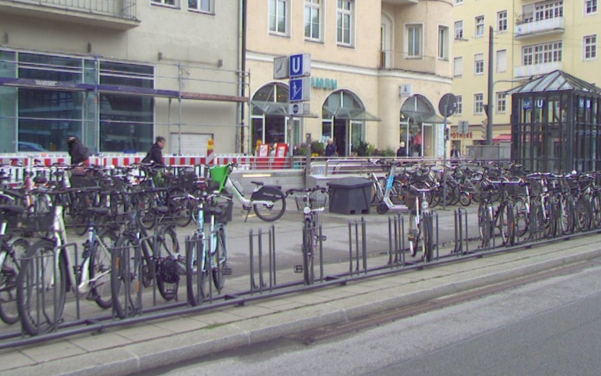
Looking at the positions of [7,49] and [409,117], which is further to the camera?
[409,117]

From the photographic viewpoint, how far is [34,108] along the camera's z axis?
18167 mm

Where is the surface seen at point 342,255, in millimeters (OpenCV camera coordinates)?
(593, 924, 8856)

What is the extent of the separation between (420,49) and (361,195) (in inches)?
759

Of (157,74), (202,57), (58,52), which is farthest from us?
(202,57)

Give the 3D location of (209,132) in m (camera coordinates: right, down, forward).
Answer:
(-3.48, -2.04, 23.12)

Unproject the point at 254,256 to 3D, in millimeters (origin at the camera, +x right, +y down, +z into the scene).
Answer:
(-655, 923, 8649)

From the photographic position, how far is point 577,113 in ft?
68.9

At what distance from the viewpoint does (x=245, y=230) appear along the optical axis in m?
11.0

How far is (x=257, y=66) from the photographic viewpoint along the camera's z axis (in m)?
24.5

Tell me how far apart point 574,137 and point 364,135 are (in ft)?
34.5

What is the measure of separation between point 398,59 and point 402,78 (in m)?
2.47

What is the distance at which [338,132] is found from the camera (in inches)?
1176

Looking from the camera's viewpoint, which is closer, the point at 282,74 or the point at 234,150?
the point at 282,74

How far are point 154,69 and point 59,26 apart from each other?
3463mm

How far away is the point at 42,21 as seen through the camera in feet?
61.7

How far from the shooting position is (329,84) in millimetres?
27228

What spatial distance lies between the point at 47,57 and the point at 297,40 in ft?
34.9

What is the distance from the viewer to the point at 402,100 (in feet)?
97.5

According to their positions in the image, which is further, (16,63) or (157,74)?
(157,74)

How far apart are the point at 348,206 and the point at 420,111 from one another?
57.2 feet

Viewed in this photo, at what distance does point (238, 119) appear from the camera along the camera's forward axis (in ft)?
78.2

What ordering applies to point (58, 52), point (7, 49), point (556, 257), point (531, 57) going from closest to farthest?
point (556, 257) < point (7, 49) < point (58, 52) < point (531, 57)
